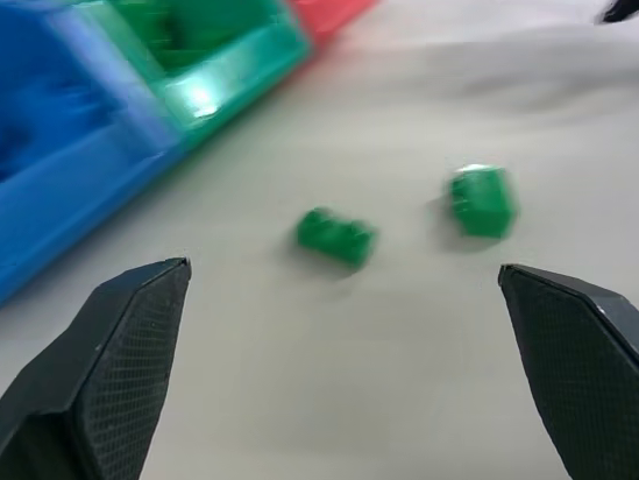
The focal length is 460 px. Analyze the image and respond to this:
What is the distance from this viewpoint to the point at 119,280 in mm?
80

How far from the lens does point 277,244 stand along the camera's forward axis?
19.6cm

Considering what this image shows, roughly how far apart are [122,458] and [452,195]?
6.89 inches

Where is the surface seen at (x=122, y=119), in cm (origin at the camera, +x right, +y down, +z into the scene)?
(-7.7, -4.7, 18.0)

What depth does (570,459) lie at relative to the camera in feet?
0.24

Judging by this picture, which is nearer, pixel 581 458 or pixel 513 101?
pixel 581 458

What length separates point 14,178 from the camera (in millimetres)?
153

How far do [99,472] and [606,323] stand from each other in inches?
2.96

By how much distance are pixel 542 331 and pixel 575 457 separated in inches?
0.84

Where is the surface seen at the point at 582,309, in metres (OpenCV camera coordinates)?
(0.042, 0.011, 0.073)

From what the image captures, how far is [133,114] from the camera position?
0.18 meters

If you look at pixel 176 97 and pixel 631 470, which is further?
pixel 176 97

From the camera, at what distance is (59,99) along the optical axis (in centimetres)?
17.6

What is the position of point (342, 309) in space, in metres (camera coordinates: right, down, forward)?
(0.009, 0.026, 0.171)

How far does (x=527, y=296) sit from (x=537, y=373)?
0.049 feet

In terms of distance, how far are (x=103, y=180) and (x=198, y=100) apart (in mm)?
62

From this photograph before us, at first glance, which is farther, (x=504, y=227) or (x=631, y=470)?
(x=504, y=227)

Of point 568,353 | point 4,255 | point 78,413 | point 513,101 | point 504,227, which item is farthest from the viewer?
point 513,101

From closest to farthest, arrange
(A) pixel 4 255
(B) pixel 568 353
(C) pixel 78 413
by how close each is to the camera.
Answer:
(C) pixel 78 413, (B) pixel 568 353, (A) pixel 4 255

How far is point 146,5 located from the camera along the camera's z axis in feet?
0.93

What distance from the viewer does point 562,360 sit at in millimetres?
77

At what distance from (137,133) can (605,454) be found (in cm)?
17.9

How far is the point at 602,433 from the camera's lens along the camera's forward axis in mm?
67
